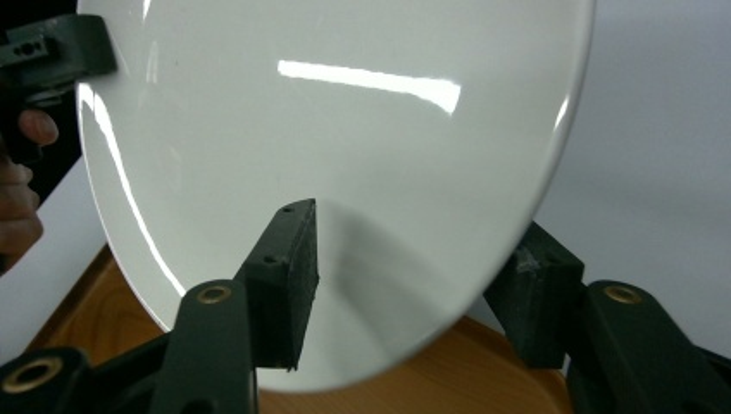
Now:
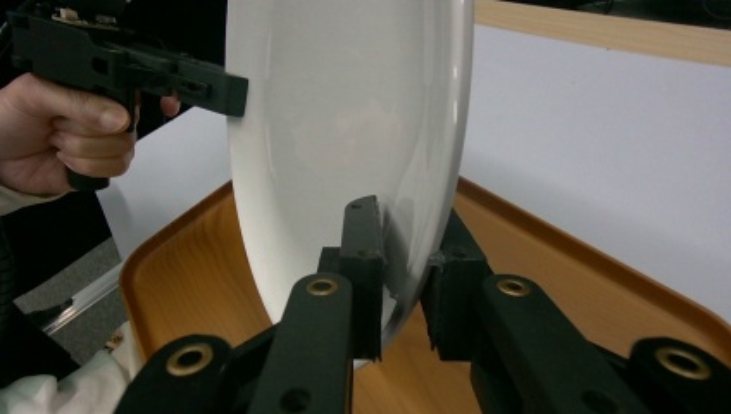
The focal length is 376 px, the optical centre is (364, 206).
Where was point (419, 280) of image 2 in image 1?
on the gripper
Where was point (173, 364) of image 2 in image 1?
on the gripper
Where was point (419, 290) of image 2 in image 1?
on the gripper
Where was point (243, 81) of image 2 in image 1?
moved
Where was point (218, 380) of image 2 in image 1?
on the gripper
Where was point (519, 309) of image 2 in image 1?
on the gripper
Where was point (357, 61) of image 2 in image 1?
out of view
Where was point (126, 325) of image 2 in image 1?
out of view
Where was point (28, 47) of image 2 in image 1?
out of view
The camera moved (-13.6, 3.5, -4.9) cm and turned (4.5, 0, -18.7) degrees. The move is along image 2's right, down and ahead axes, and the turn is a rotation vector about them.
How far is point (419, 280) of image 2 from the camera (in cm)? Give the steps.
In image 1: it moves with the camera, so can't triangulate
Depth ≈ 8.2 cm
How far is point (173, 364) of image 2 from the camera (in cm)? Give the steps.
In image 1: it moves with the camera, so can't triangulate
Depth ≈ 5.4 cm
